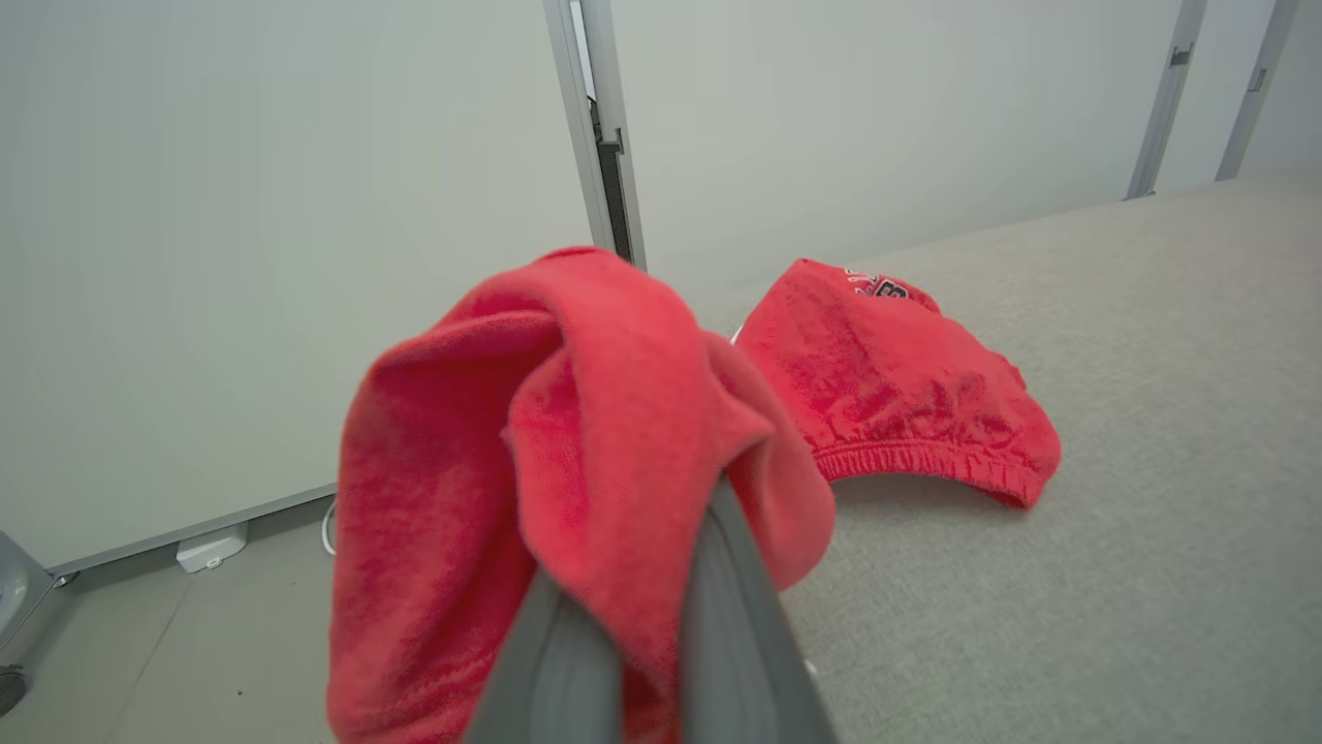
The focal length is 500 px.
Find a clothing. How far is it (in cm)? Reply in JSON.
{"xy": [906, 401], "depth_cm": 23.2}
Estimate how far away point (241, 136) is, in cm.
55.0
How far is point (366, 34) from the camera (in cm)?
54.3
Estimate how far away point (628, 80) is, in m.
0.646
